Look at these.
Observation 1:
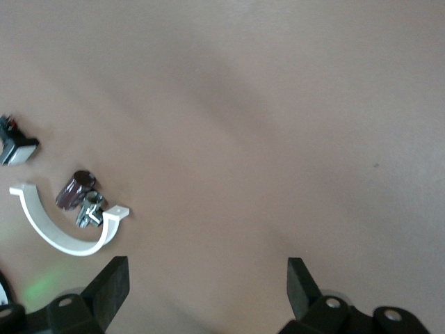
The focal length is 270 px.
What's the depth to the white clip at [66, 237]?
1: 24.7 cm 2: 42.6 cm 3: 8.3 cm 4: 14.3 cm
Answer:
2
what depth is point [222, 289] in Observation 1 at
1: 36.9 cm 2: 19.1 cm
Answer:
1
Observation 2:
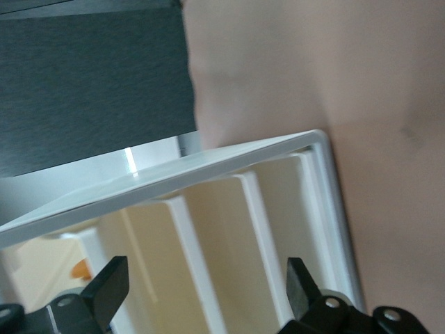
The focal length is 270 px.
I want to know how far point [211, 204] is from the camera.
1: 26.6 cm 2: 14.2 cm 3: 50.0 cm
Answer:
1
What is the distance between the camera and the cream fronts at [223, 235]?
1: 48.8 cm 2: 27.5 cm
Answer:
2
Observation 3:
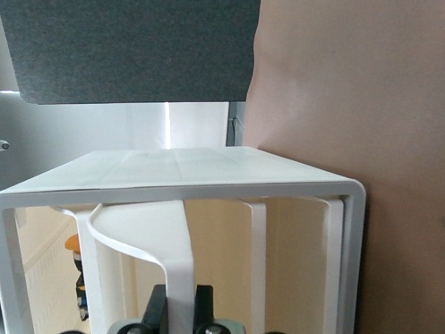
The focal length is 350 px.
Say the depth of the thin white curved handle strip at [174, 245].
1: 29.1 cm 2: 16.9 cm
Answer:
2
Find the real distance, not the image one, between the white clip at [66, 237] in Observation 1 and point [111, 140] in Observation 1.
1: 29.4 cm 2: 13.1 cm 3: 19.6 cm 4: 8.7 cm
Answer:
3
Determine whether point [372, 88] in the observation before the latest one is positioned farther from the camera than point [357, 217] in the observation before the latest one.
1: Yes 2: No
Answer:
2
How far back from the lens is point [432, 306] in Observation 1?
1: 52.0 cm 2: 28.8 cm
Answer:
2
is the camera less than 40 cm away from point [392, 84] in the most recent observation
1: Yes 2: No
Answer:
1
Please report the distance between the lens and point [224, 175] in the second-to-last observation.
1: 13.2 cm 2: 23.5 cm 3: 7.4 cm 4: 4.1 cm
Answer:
2
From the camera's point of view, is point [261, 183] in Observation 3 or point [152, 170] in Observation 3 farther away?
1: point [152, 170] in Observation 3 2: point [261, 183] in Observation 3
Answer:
1
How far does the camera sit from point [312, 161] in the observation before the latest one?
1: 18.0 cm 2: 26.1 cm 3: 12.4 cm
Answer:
2
